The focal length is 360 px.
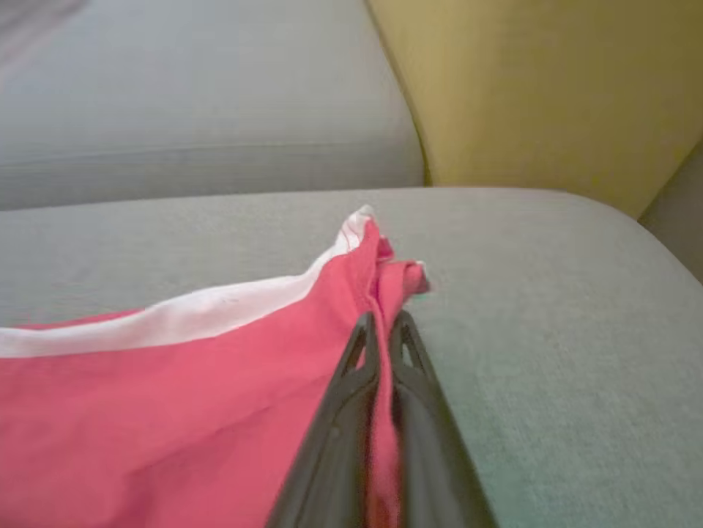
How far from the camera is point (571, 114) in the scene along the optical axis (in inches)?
13.81

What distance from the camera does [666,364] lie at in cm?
19.1

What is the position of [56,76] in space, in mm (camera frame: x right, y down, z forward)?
(-388, -246, 506)

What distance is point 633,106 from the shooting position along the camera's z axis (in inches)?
13.57

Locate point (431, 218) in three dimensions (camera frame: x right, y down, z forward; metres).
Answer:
(0.062, -0.035, 0.280)

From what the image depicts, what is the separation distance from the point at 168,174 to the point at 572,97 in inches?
16.66

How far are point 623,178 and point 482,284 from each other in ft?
1.05

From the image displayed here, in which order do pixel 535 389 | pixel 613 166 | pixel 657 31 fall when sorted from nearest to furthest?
pixel 535 389, pixel 657 31, pixel 613 166

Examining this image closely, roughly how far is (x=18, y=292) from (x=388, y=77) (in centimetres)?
48.5

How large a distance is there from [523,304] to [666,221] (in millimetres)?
433

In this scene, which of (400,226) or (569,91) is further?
(569,91)

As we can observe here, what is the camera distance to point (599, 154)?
38.3cm

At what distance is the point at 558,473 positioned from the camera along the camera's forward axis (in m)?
0.15

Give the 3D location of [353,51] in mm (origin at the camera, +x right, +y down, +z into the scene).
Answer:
(4, -319, 568)

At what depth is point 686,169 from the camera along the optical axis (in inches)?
17.31

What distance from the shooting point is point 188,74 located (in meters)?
0.48

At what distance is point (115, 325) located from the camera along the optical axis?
17.9 cm

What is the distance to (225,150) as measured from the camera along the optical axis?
0.42m

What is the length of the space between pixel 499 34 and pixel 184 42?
441 millimetres

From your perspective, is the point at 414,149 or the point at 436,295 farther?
the point at 414,149

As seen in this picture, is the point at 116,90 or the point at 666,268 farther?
the point at 116,90

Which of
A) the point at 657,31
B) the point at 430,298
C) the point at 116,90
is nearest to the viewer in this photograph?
the point at 430,298

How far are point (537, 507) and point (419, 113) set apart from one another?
18.79 inches
